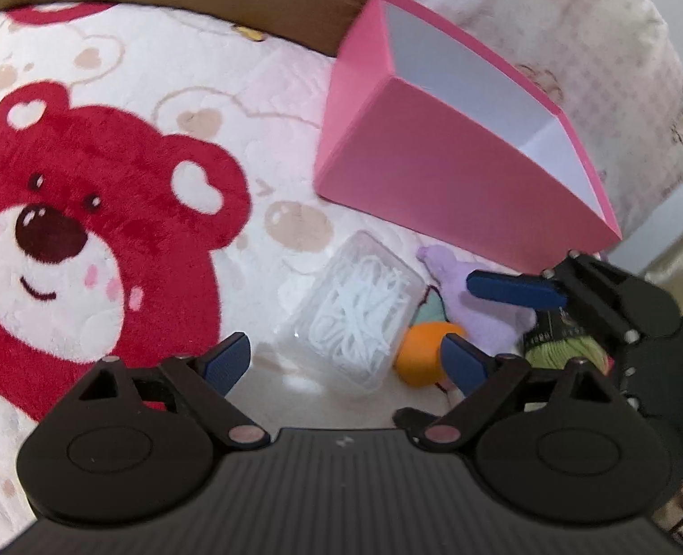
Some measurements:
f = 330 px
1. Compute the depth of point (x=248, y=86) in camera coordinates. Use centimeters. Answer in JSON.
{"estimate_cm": 24.8}
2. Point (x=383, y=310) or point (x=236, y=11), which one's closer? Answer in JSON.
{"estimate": "point (x=383, y=310)"}
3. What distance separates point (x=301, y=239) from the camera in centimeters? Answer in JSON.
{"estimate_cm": 22.1}
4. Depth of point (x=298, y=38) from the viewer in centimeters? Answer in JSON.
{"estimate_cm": 29.7}
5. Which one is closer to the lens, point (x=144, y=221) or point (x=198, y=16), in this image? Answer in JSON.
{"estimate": "point (x=144, y=221)"}
